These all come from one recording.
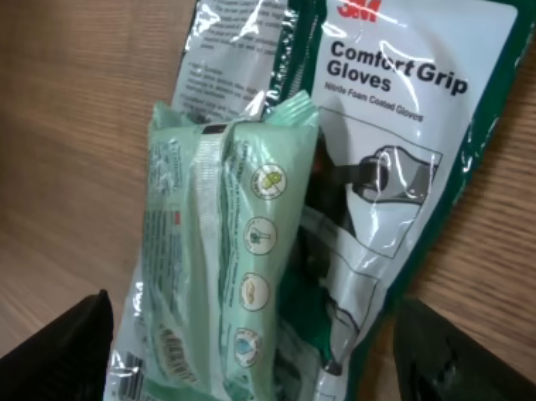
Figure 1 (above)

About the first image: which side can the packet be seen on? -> right
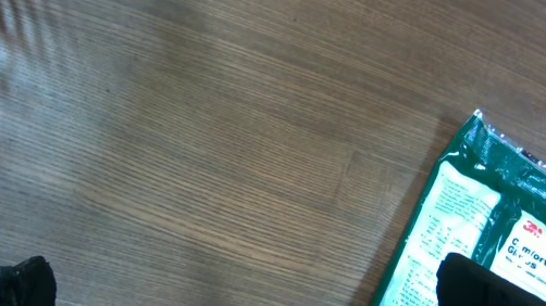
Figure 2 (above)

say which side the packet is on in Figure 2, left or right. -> right
